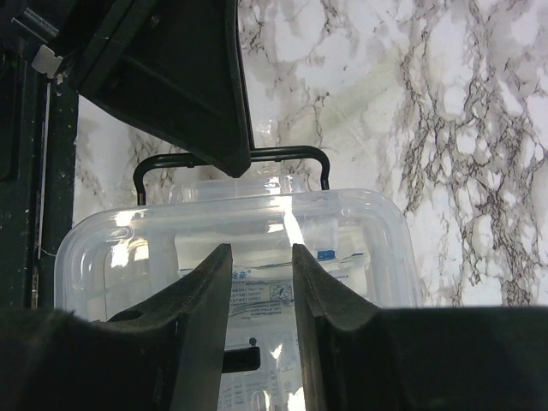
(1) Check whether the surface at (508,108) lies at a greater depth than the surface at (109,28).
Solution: yes
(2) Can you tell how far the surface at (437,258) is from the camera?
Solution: roughly 30.9cm
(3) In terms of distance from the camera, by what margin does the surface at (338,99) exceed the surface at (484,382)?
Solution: roughly 28.7cm
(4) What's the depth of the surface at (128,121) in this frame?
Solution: roughly 13.8cm
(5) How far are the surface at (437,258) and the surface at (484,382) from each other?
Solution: roughly 30.9cm
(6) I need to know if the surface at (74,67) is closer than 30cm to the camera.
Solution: yes
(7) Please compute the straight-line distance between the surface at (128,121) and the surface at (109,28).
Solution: roughly 3.7cm
